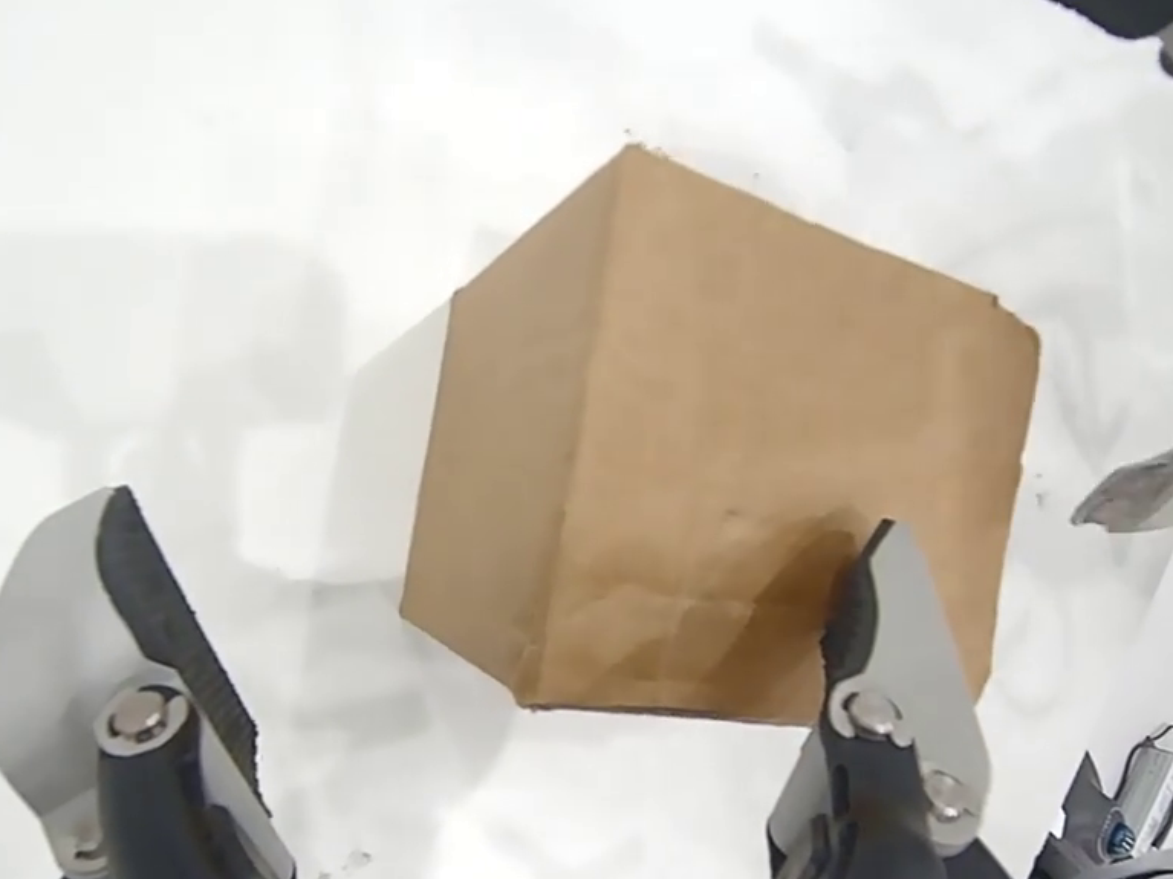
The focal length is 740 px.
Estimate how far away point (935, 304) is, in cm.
12.5
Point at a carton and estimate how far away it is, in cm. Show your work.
Location: (721, 457)
Edge pixels: (682, 713), (764, 201)
Span in pixels = √((764 - 682)² + (713 - 201)²) = 519 px
Actual span ≈ 7.8 cm
Depth = focal length × actual span / span in pixels = 740 × 7.8 / 519 = 11.1 cm
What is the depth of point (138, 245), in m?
0.149
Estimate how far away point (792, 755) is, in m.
0.225
